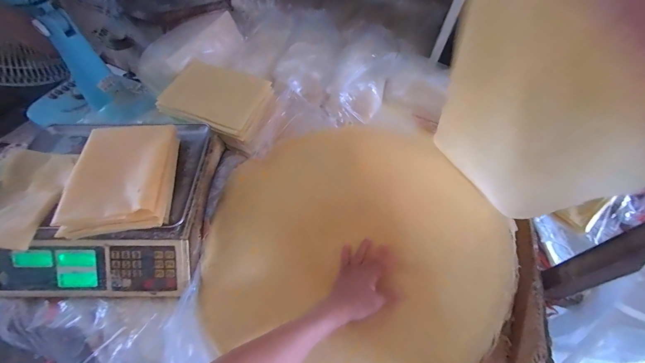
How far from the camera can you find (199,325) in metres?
0.46

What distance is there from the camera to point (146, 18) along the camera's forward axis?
2.431 feet

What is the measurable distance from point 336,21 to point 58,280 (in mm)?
860

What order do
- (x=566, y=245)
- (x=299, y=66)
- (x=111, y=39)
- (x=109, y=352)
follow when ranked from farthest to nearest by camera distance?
(x=111, y=39) → (x=299, y=66) → (x=566, y=245) → (x=109, y=352)

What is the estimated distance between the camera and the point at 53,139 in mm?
562

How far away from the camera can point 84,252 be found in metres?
0.47

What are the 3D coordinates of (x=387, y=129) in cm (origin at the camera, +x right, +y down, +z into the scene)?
(14.9, -11.9, 65.5)

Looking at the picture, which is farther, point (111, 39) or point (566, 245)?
point (111, 39)

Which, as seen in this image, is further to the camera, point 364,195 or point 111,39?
point 111,39

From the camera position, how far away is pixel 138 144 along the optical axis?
19.84 inches

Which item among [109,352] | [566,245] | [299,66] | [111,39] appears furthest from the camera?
[111,39]

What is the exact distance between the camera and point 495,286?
0.47 metres

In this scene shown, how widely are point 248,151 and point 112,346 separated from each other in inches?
16.10

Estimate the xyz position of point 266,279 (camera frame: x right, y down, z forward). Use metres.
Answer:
(-0.100, 0.177, 0.513)

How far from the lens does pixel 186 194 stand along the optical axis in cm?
49.3

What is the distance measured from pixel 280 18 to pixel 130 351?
2.764 ft

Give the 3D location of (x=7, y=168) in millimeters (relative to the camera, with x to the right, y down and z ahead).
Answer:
(-566, -24, 512)

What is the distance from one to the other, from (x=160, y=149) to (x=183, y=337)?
0.31 meters

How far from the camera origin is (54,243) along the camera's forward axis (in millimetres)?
469

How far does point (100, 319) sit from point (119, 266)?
0.09 meters

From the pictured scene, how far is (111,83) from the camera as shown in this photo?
2.194 ft

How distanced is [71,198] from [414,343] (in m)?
0.58
